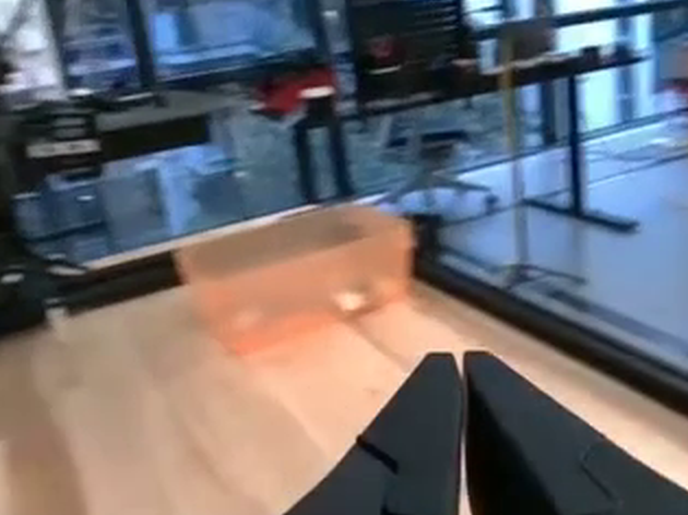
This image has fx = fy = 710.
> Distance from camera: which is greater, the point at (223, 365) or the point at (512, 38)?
the point at (512, 38)
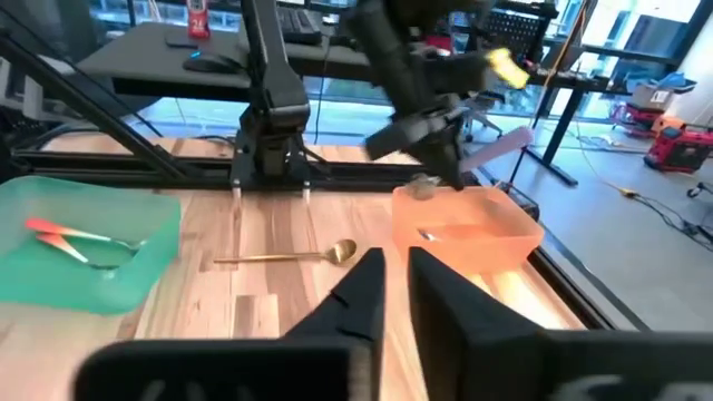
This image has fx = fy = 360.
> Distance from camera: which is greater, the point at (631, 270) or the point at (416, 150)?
the point at (631, 270)
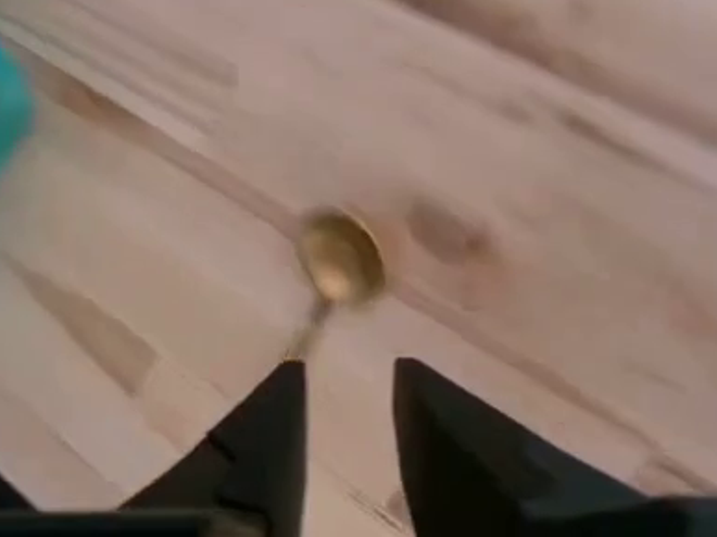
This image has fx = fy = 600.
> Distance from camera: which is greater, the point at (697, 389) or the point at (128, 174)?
the point at (128, 174)
